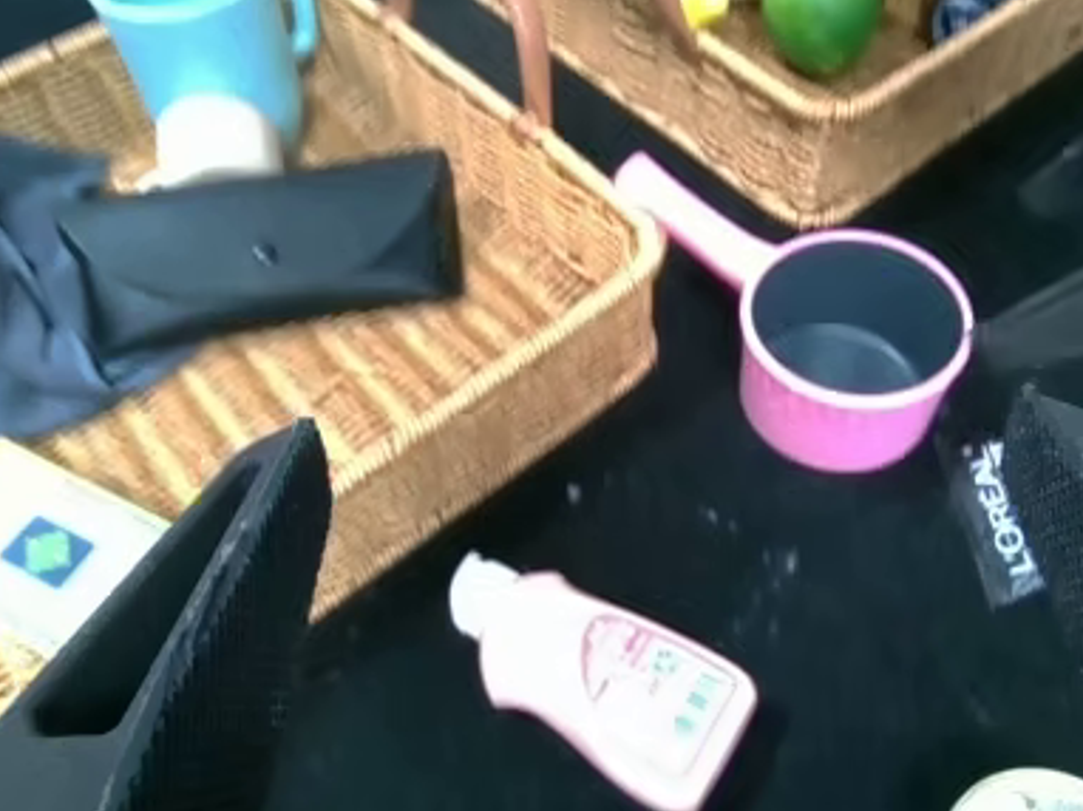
width of the bottle? (Unit: meters) Format: JSON

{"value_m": 0.05}

So how far away from us is the bottle in this picture? (Unit: meters) Format: JSON

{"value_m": 0.30}

Could you tell me how long the bottle is in the real world? (Unit: meters) Format: JSON

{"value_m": 0.11}

